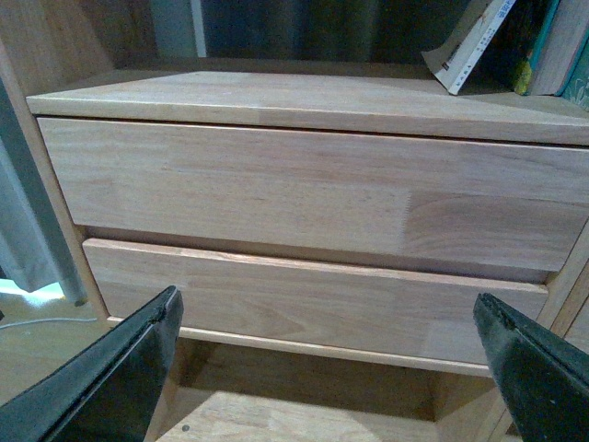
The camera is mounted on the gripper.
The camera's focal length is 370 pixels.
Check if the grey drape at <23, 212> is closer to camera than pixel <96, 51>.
No

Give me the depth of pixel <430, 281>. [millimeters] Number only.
407

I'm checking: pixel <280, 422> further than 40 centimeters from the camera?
Yes

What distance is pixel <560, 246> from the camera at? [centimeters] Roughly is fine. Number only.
36

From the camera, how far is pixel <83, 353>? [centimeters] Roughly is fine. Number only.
7

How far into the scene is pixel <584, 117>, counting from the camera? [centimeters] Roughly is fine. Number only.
32

